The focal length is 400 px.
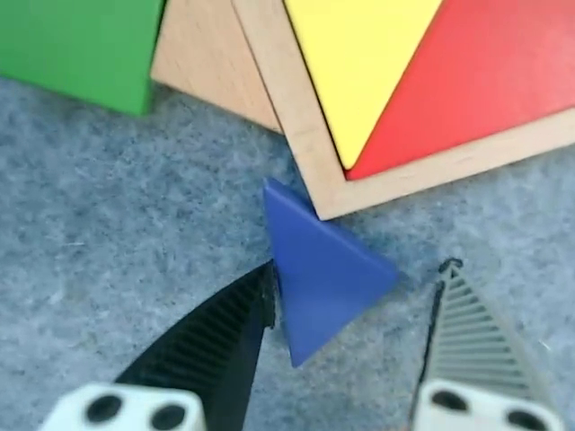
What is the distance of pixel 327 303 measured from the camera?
0.401 feet

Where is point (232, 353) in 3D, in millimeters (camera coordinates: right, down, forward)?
(-12, 31, 92)

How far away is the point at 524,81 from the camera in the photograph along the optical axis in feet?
0.295

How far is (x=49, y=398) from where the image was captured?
159mm

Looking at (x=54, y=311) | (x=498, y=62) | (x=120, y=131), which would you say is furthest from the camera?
(x=54, y=311)

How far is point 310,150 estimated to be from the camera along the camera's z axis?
100 millimetres

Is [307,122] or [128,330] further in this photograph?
[128,330]

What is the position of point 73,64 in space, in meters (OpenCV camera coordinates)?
(-0.048, -0.034, 0.091)

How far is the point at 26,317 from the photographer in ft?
0.460

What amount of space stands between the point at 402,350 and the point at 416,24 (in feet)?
0.336

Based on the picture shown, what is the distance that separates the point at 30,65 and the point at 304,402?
13.8 cm

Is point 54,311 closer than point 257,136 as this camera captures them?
No

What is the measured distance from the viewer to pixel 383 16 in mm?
84

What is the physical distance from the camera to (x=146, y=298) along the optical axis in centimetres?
13.4

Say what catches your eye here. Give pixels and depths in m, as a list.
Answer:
- square wooden tray (305,152): 0.100 m
- yellow triangle (360,63): 0.089 m
- dark blue triangle (324,278): 0.118 m
- red triangle (485,80): 0.090 m

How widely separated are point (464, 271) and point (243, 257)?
0.221 feet

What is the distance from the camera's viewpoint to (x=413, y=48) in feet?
0.284

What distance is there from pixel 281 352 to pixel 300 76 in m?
0.095
